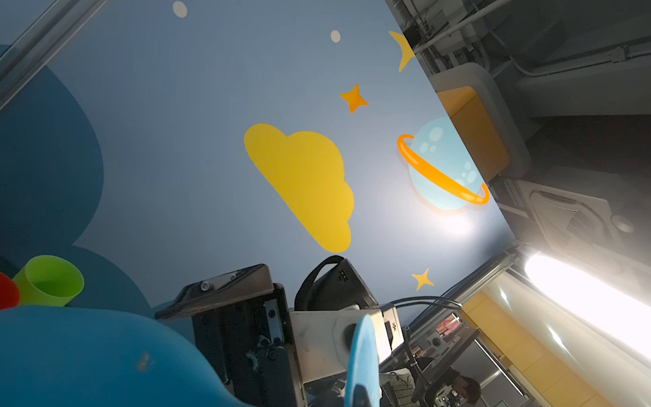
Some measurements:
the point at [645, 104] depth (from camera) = 66.5 inches.
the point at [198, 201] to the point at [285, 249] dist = 8.9 inches.
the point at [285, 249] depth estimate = 30.3 inches.
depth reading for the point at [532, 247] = 29.6 inches.
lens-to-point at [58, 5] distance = 23.0 inches.
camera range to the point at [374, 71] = 27.4 inches.
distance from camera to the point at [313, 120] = 27.8 inches.
